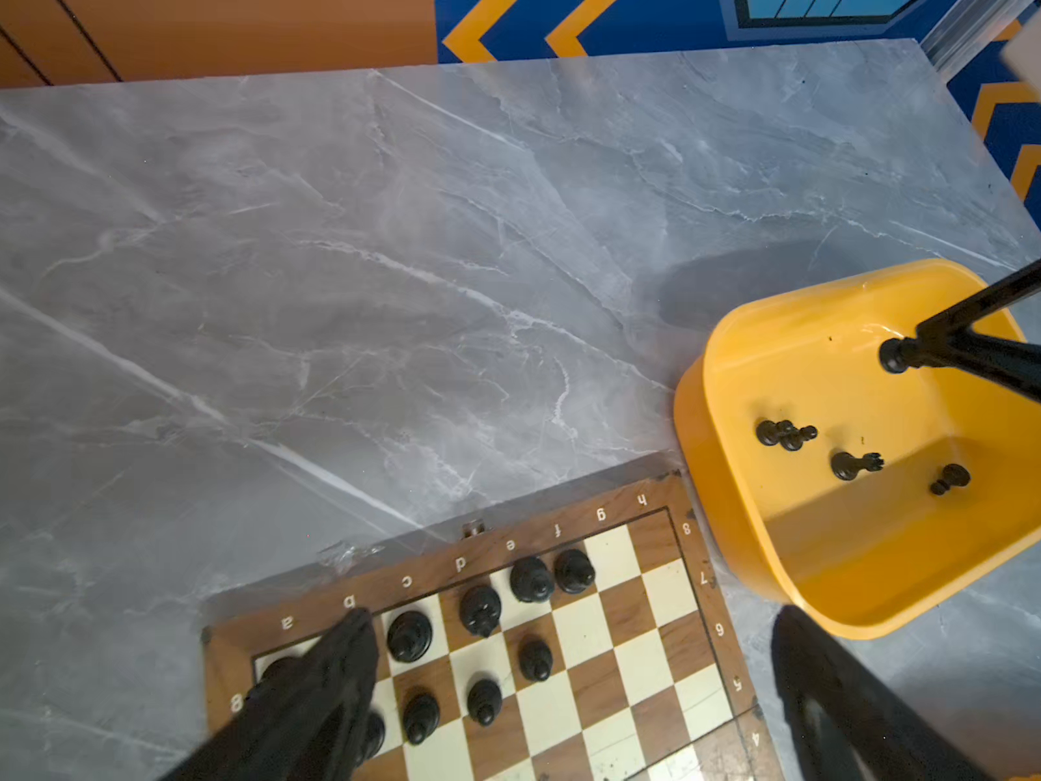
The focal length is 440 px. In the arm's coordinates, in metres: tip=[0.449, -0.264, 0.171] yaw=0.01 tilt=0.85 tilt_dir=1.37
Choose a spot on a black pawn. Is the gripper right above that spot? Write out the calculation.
Black pawn: pixel (529, 576)
Going straight down, the gripper lands at: (508, 594)
Error right in the picture ≈ 0.009 m
Error up in the picture ≈ 0.008 m
Picture right, in the arm's axes = (cos(yaw), sin(yaw)) = (cos(0.01), sin(0.01)) = (1.000, 0.010)
Picture up, in the arm's axes = (-sin(yaw), cos(yaw)) = (-0.010, 1.000)
Move = error right × picture right + error up × picture up = 0.009 × (1.000, 0.010) + 0.008 × (-0.010, 1.000) = (0.009, 0.008) m
Goal = tip + move = (0.449, -0.264) + (0.009, 0.008) = (0.458, -0.256) m
Distance to move = √(0.009² + 0.008²) = 0.012 m
Lined up (within 0.02 m)? 0.012 < 0.02, so yes
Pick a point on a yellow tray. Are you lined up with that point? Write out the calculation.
Yellow tray: pixel (867, 548)
Going straight down, the gripper lands at: (508, 594)
Error right in the picture ≈ 0.232 m
Error up in the picture ≈ 0.020 m
Picture right, in the arm's axes = (cos(yaw), sin(yaw)) = (cos(0.01), sin(0.01)) = (1.000, 0.010)
Picture up, in the arm's axes = (-sin(yaw), cos(yaw)) = (-0.010, 1.000)
Move = error right × picture right + error up × picture up = 0.232 × (1.000, 0.010) + 0.020 × (-0.010, 1.000) = (0.232, 0.022) m
Goal = tip + move = (0.449, -0.264) + (0.232, 0.022) = (0.681, -0.242) m
Distance to move = √(0.232² + 0.022²) = 0.233 m
Lined up (within 0.02 m)? 0.233 ≥ 0.02, so no
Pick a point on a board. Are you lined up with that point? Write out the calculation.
Board: pixel (641, 706)
Going straight down, the gripper lands at: (508, 594)
Error right in the picture ≈ 0.069 m
Error up in the picture ≈ -0.049 m
Picture right, in the arm's axes = (cos(yaw), sin(yaw)) = (cos(0.01), sin(0.01)) = (1.000, 0.010)
Picture up, in the arm's axes = (-sin(yaw), cos(yaw)) = (-0.010, 1.000)
Move = error right × picture right + error up × picture up = 0.069 × (1.000, 0.010) + (-0.049) × (-0.010, 1.000) = (0.069, -0.048) m
Goal = tip + move = (0.449, -0.264) + (0.069, -0.048) = (0.518, -0.312) m
Distance to move = √(0.069² + (-0.048)²) = 0.084 m
Lined up (within 0.02 m)? 0.084 ≥ 0.02, so no
